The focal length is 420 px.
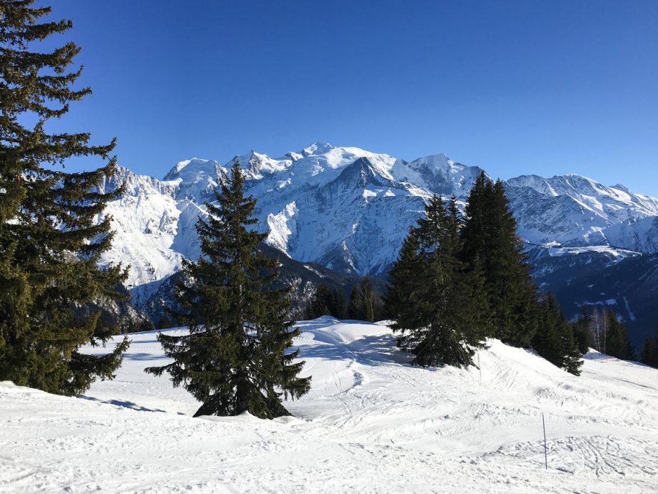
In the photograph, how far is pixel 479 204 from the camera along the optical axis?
1333 inches

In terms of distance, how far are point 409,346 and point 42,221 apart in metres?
22.3

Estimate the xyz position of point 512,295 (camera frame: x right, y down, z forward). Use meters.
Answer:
(14.03, 3.71, 32.36)

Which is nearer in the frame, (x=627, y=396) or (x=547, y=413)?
(x=547, y=413)

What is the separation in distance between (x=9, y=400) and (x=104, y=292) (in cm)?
295

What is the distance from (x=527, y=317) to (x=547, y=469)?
85.0 feet

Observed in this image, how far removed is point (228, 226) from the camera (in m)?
14.2

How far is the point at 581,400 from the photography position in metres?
20.7

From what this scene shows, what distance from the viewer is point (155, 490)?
20.1 ft

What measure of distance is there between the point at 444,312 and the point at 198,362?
14.7 metres

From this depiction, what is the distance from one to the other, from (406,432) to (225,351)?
6.76 m

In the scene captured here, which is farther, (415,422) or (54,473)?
(415,422)

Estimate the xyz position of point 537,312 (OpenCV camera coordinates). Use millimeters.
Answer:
(18711, 5832, 37966)

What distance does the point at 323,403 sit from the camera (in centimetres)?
1695

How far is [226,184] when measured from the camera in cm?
1493

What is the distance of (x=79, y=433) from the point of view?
797 cm

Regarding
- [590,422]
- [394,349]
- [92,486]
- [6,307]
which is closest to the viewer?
[92,486]

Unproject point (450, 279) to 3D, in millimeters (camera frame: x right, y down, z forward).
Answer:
(6878, 1846, 23928)

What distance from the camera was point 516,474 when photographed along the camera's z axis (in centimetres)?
1026

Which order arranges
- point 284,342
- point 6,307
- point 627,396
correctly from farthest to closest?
point 627,396 → point 284,342 → point 6,307

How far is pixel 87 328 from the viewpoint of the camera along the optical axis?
1028cm

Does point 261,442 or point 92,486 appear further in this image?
point 261,442

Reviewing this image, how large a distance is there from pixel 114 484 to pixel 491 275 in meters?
30.9
